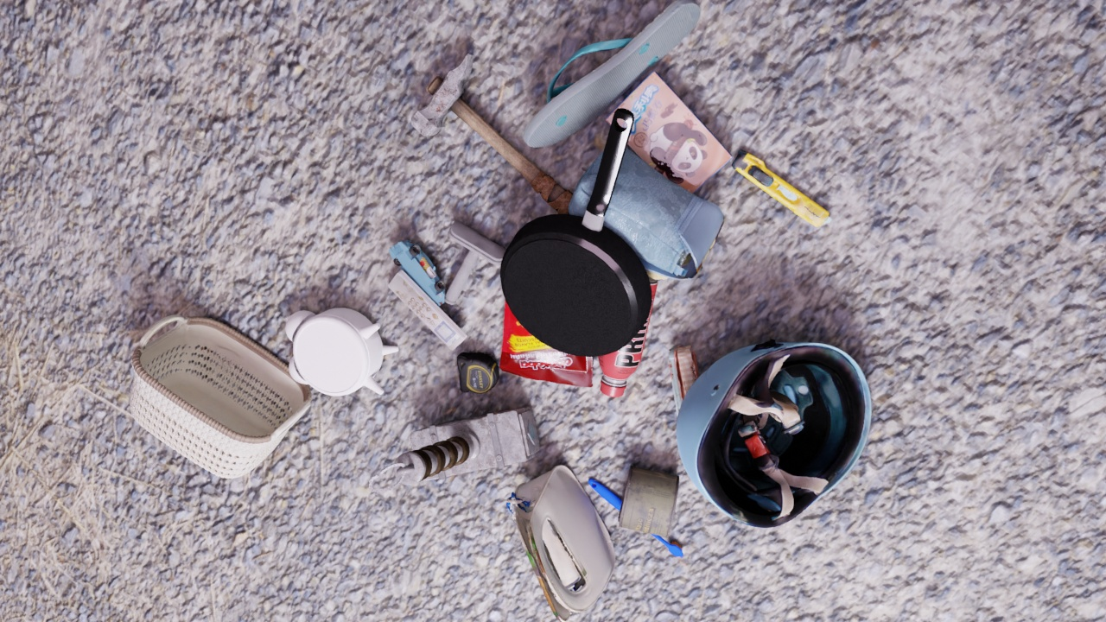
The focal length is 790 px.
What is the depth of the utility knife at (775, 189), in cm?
103.6
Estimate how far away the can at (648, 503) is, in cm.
114.8
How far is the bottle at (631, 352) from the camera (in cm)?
110.2
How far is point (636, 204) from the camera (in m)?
0.949
